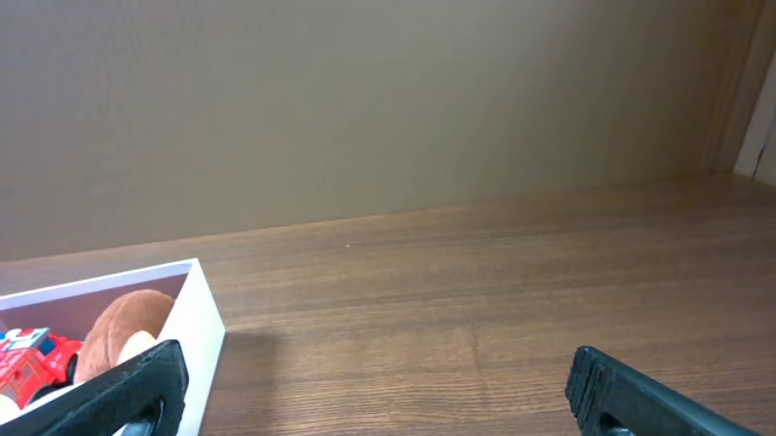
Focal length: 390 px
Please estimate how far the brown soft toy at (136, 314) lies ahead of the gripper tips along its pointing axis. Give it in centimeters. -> 18.6 centimeters ahead.
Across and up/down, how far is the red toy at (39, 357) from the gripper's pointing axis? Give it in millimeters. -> Go 290 millimeters left and 172 millimeters down.
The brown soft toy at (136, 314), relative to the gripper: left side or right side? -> I'm going with left.
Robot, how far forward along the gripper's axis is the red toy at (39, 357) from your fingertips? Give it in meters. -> Something like 0.174 meters.
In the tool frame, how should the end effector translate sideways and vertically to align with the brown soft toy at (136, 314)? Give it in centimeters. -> It's 20.5 centimeters left and 13.6 centimeters down.
